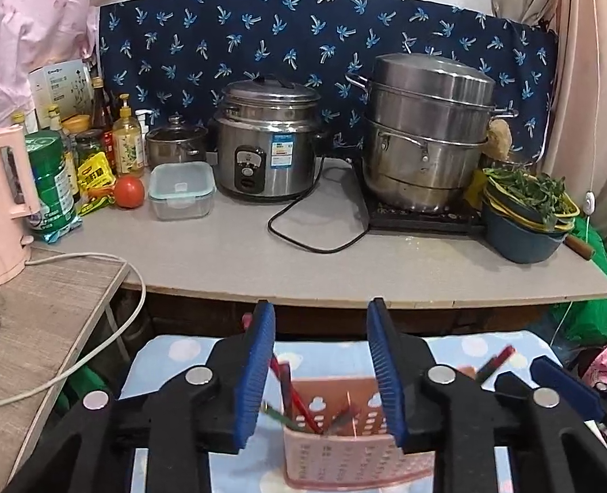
Q1. Depth to the grey counter seen at <376, 268>, please.
A) 279 cm
B) 134 cm
C) 64 cm
A1. C

Q2. Which is the more faraway one, the steel steamer pot seen at <427, 136> or the pink perforated utensil basket seen at <352, 446>?
A) the pink perforated utensil basket
B) the steel steamer pot
A2. B

Q3. Please tell me the depth of the spot at <361, 283> as seen from the camera.
A) 60 cm
B) 41 cm
C) 28 cm
A3. A

Q4. Tell me whether the rice cooker seen at <267, 153> is closer to the camera than the spot at <294, 350>.
A) No
B) Yes
A4. A

Q5. Range to the spot at <584, 0>?
A) 194 cm
B) 59 cm
C) 107 cm
A5. B

Q6. Which is the more distant of the spot at <83, 303> and the spot at <562, 45>?
A) the spot at <83, 303>
B) the spot at <562, 45>
A6. B

Q7. Length of the straight line joining the grey counter seen at <376, 268> and the steel steamer pot seen at <427, 136>?
A) 28 cm
B) 17 cm
A7. A

Q8. The spot at <281, 23> — depth?
A) 393 cm
B) 83 cm
C) 181 cm
D) 854 cm
A8. B

